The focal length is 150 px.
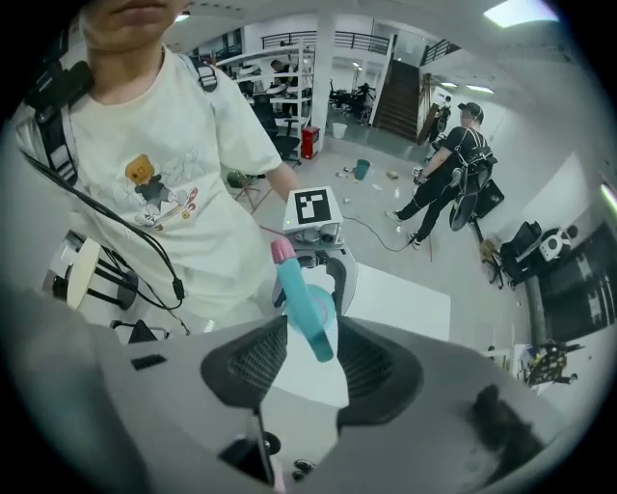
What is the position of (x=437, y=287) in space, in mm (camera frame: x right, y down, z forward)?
(1583, 501, 1462)

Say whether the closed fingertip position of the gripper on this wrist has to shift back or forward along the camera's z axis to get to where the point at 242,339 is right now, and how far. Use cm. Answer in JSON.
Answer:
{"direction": "back", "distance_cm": 3.8}

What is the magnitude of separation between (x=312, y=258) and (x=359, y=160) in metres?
2.455

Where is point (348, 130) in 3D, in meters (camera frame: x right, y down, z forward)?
(1.031, -3.252, 3.352)

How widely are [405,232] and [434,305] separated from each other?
1.501 metres

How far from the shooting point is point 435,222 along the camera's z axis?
4.815ft

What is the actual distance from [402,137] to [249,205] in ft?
17.883

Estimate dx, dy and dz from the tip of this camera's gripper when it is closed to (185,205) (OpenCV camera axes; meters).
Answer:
(-0.233, -0.134, 0.114)

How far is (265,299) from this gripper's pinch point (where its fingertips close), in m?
0.543

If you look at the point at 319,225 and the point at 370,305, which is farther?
the point at 370,305

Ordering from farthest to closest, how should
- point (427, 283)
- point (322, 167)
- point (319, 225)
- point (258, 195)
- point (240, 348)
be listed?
point (322, 167) > point (258, 195) > point (427, 283) > point (319, 225) > point (240, 348)

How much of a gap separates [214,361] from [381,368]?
0.275ft

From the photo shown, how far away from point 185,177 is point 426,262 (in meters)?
2.270

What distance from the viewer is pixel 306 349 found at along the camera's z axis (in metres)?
0.493

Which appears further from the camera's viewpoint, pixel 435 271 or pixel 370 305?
pixel 435 271

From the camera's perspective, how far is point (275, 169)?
33.3cm

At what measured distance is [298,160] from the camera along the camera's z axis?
89.81 inches

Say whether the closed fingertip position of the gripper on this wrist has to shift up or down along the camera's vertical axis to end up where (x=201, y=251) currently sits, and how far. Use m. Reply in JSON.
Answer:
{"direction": "up", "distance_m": 0.044}

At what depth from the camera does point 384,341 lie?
0.067 m

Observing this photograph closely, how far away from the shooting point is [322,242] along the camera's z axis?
0.743ft

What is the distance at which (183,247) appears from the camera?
0.237 metres

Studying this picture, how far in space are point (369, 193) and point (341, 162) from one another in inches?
35.83

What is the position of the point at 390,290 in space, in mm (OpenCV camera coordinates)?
(377, 207, 625)

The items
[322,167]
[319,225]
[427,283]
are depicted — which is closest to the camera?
[319,225]

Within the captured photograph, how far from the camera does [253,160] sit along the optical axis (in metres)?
0.291

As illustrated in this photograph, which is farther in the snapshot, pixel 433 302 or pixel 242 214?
pixel 433 302

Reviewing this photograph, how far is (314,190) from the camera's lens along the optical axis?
221 millimetres
